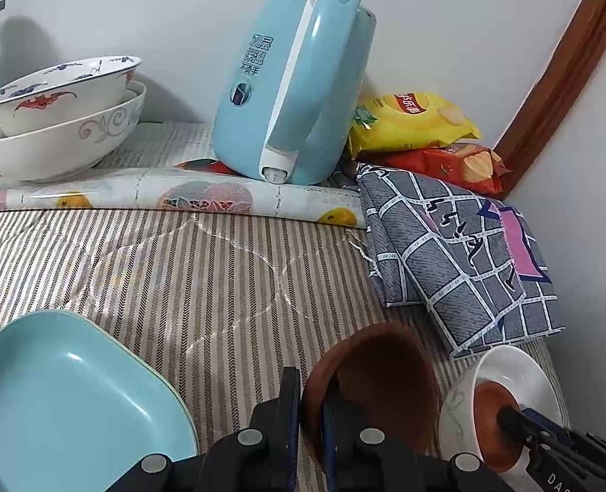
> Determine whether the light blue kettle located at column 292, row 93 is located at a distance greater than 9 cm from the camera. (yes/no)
Yes
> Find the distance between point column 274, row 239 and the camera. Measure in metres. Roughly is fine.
0.27 m
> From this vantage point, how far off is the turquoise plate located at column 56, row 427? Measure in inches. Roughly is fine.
4 in
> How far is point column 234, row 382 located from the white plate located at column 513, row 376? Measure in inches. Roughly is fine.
8 in
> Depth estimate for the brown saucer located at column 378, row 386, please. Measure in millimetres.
127 mm
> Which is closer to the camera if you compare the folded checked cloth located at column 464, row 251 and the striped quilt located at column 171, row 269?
The striped quilt
